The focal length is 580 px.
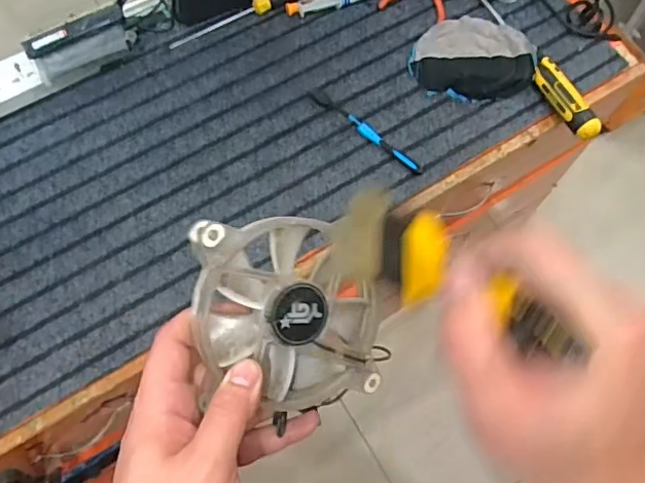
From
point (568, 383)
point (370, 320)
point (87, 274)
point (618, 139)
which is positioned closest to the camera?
point (568, 383)

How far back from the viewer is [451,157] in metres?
0.779

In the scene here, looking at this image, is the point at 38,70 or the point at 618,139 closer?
the point at 38,70

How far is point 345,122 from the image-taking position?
790 millimetres

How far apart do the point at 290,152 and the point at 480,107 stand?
0.901ft

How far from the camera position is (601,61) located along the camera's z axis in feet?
2.737

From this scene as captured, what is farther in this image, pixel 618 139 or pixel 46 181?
pixel 618 139

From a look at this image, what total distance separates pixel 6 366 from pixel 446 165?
59.3 centimetres

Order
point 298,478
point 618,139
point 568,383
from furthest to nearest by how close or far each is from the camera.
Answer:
point 618,139 > point 298,478 > point 568,383

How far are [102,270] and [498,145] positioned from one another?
0.543 metres

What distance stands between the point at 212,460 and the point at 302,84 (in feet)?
2.000

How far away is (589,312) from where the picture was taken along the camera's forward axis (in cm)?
20.9

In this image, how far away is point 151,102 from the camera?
80.6 cm

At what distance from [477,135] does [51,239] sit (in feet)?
1.884

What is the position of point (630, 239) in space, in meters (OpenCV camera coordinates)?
(0.909, -0.005, 1.672)

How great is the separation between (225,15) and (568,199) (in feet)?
4.285

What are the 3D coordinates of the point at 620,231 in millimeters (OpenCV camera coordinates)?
(891, -29, 1691)

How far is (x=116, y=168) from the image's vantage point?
30.52 inches

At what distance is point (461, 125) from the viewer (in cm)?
79.6

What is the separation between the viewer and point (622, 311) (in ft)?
0.692

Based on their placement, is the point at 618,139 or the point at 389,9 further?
the point at 618,139

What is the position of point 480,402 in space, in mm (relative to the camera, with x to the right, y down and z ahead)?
(64, 65, 230)

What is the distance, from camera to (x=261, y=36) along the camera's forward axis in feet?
2.772
